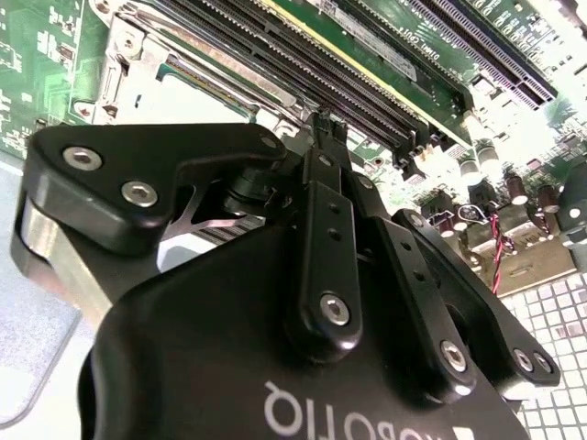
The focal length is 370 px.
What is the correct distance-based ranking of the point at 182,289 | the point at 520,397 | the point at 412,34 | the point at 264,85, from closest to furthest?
1. the point at 182,289
2. the point at 520,397
3. the point at 412,34
4. the point at 264,85

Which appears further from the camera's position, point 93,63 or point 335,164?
point 93,63

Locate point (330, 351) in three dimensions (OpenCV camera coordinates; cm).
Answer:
(0.7, 2.4, 6.6)

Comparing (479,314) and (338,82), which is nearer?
(479,314)

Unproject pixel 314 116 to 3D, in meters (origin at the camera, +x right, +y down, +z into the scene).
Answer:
(0.009, -0.041, 0.145)

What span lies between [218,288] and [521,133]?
0.141 m

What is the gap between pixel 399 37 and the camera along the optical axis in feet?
0.406

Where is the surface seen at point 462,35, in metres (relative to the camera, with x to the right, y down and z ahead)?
(0.054, -0.058, 0.113)

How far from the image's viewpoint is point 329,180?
11.7 centimetres

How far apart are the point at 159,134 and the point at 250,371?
0.210 feet

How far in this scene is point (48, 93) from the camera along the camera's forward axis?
165 millimetres

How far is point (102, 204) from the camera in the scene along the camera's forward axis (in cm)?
7.0

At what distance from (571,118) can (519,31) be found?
46 millimetres

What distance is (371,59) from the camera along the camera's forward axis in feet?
0.350

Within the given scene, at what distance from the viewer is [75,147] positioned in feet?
0.250

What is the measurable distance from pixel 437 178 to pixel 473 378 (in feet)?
0.379

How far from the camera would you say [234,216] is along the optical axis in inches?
4.44

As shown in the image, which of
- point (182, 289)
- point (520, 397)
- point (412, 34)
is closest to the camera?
point (182, 289)

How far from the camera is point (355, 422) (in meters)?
0.062

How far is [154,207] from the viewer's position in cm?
7.5

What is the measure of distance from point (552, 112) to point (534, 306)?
85mm

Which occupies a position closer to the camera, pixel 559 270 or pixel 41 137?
pixel 41 137
